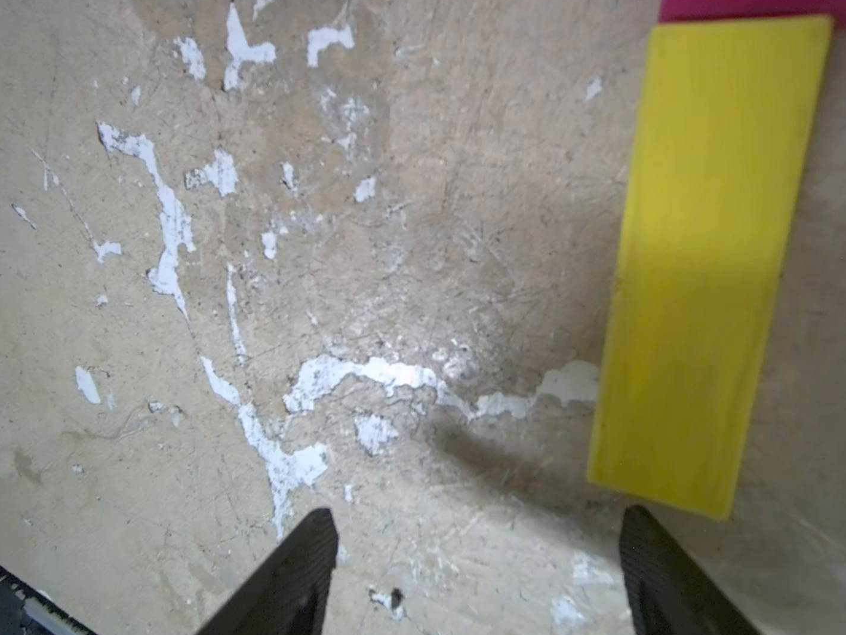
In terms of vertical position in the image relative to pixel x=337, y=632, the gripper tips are further up.
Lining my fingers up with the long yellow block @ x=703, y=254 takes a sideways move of 0.044 meters to the right.
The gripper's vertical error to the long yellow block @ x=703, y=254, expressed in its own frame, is 0.060 meters up.
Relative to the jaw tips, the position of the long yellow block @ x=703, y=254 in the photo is higher.
